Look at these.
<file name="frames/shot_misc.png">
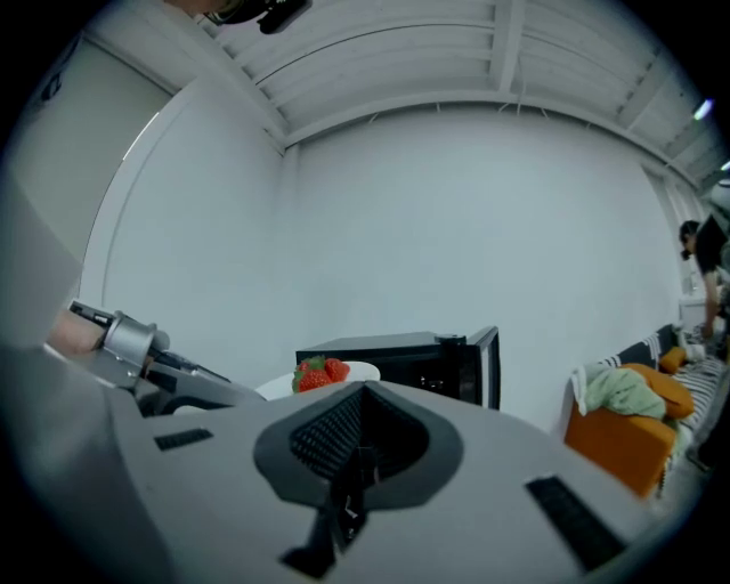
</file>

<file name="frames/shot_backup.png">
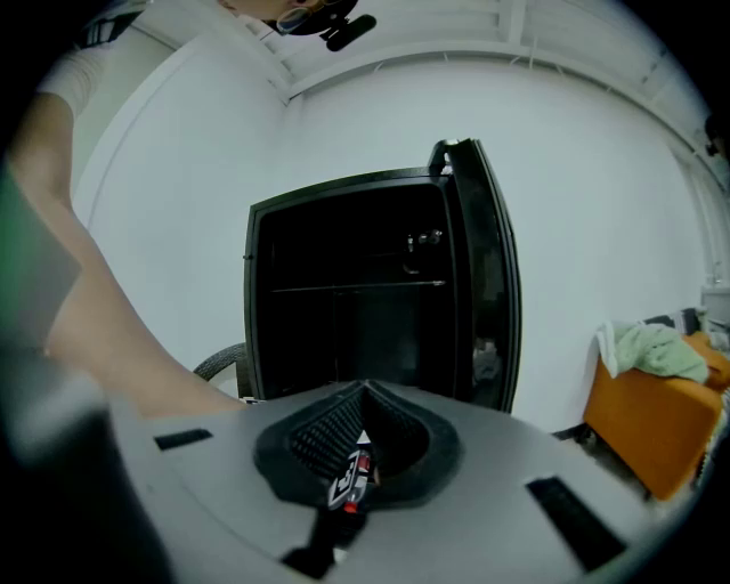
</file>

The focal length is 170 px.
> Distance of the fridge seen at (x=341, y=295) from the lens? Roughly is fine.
55 cm
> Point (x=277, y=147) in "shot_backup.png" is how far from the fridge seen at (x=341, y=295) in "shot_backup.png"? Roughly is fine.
138 cm
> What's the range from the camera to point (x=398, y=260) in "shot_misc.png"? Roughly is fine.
93 cm
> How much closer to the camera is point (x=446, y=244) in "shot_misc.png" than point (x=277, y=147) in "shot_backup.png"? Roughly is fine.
14 cm
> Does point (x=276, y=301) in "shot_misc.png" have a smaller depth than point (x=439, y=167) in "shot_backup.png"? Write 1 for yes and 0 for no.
0
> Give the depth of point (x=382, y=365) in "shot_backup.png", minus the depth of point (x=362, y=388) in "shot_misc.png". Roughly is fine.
41 cm
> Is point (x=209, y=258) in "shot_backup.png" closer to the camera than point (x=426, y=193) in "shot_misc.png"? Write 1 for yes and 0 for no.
1
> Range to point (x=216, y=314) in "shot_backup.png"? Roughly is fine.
68 cm
